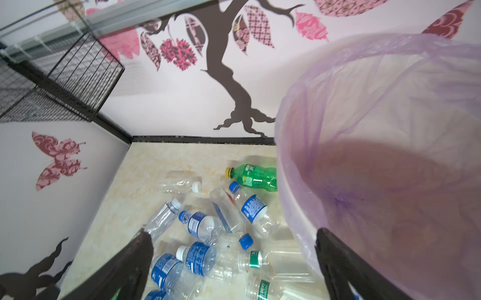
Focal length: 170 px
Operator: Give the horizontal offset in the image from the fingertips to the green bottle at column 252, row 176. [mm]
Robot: Right by 57mm
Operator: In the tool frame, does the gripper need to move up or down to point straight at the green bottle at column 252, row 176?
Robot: Down
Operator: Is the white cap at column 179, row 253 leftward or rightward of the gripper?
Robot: Left
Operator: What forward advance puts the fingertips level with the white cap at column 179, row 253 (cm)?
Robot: 20.5cm
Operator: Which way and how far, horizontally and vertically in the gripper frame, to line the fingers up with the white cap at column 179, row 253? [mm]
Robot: Left by 135mm and down by 346mm
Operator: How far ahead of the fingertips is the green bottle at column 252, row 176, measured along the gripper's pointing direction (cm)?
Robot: 30.7cm
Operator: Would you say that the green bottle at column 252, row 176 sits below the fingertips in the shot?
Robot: No
